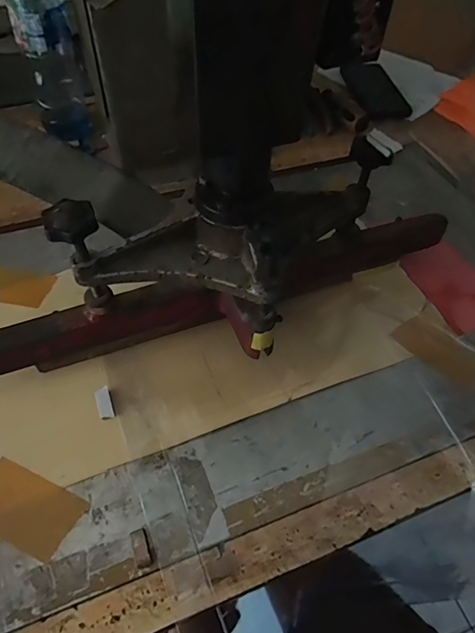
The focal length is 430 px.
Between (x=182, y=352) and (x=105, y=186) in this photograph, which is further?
(x=182, y=352)

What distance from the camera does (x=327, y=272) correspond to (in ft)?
1.48

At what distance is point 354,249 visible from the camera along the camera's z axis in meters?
0.44

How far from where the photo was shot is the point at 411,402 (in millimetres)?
393

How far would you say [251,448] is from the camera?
36.4cm

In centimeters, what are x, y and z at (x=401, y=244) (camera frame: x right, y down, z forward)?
(18.5, -8.2, 48.5)

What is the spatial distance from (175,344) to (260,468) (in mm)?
142

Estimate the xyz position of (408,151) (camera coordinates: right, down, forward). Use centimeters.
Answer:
(25.8, -24.7, 64.6)

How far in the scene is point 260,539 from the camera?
326mm

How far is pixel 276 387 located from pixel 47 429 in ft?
0.67

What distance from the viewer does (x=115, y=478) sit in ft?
1.13

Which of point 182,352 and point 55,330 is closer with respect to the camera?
point 55,330

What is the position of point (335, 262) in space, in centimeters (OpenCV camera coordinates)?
(10.1, -5.6, 44.3)

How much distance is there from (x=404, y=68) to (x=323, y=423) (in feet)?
2.30

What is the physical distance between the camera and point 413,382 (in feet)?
1.31

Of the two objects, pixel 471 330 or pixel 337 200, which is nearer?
pixel 337 200

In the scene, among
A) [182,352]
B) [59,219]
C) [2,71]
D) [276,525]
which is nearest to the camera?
[59,219]

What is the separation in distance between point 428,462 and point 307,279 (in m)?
0.20

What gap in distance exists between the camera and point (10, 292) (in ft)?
1.51

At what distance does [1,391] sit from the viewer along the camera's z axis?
0.38 meters

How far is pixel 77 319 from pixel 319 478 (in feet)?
0.79

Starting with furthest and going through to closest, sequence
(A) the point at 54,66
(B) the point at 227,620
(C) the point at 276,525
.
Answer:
(A) the point at 54,66 > (B) the point at 227,620 > (C) the point at 276,525

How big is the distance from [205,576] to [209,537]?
0.98 inches
